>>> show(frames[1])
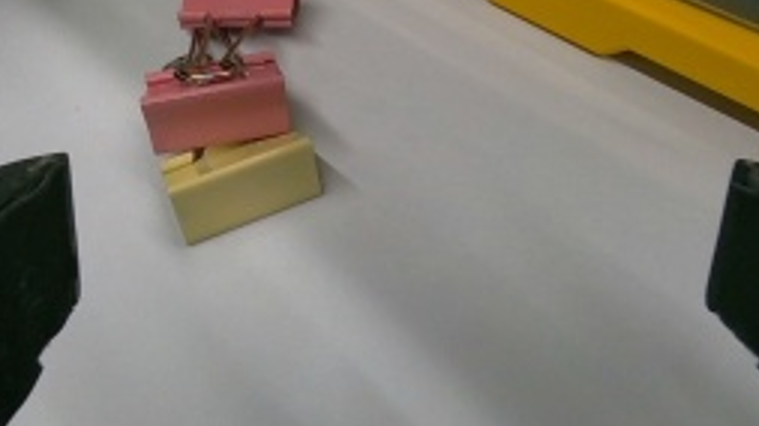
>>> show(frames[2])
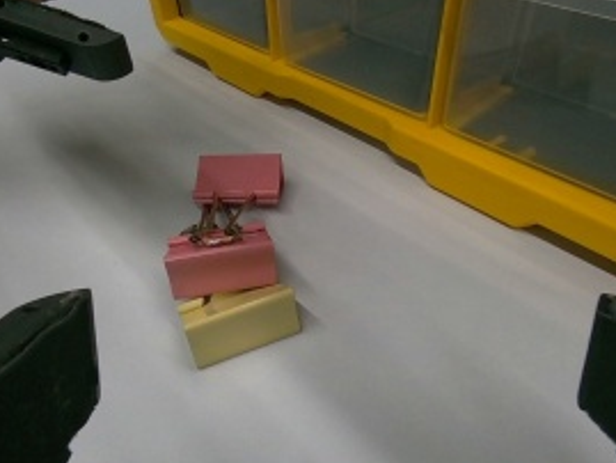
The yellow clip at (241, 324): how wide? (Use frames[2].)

22 millimetres.

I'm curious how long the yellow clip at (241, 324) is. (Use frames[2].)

42 millimetres.

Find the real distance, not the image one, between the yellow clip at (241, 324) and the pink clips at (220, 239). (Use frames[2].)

36 millimetres.

